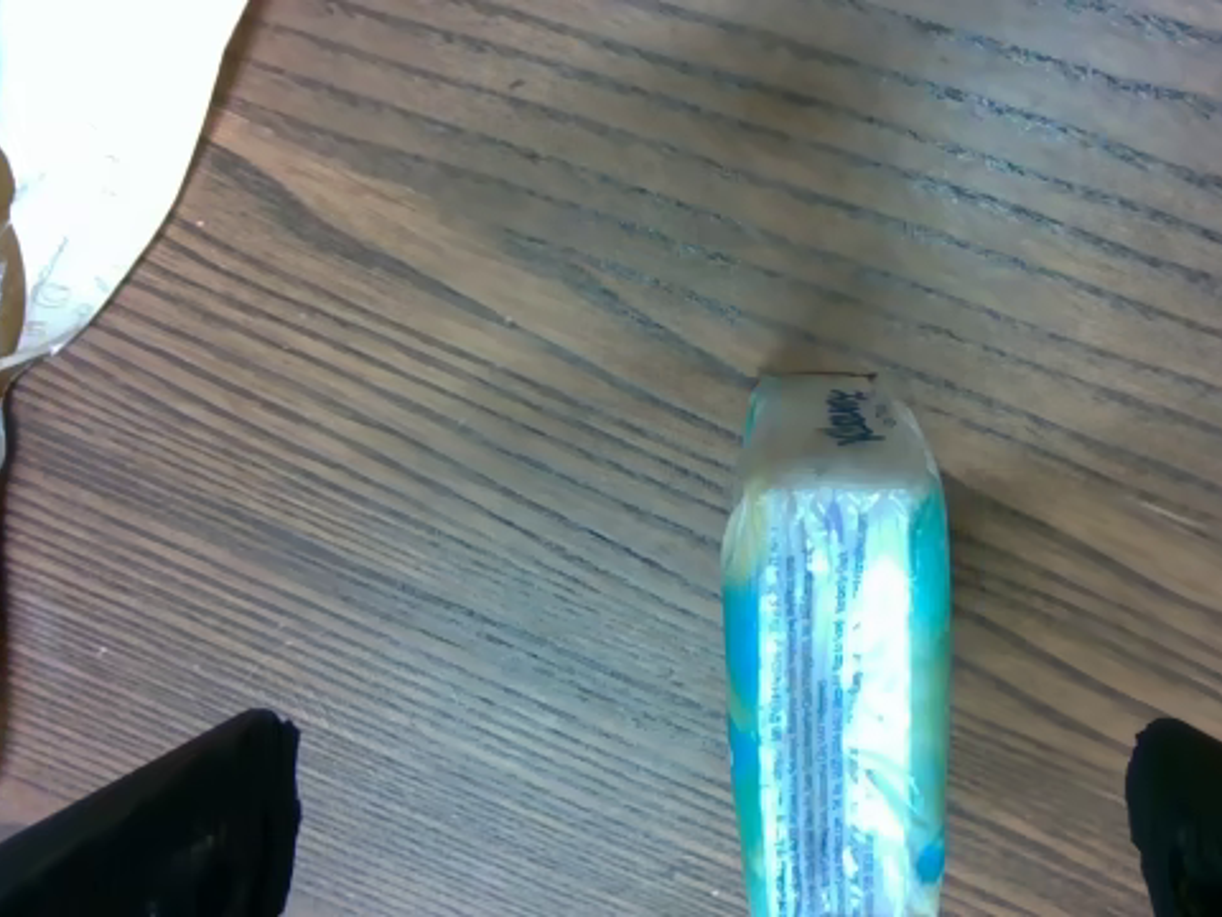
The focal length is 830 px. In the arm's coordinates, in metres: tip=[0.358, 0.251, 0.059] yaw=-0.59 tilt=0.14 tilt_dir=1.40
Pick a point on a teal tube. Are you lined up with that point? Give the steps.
Teal tube: pixel (841, 666)
Going straight down, the gripper lands at: (737, 697)
Offset right in the image: about 0.012 m
Offset up in the image: about 0.005 m
Image right, in the arm's axes = (cos(yaw), sin(yaw)) = (cos(-0.59), sin(-0.59)) = (0.831, -0.556)
Image up, in the arm's axes = (-sin(yaw), cos(yaw)) = (0.556, 0.831)
Move = offset right * image right + offset up * image up = 0.012 * (0.831, -0.556) + 0.005 * (0.556, 0.831) = (0.013, -0.003) m
Target = tip + move = (0.358, 0.251) + (0.013, -0.003) = (0.371, 0.248) m
Distance to move = sqrt(0.013^2 + (-0.003)^2) = 0.013 m
Lined up (within 0.02 m)? 0.013 < 0.02, so yes
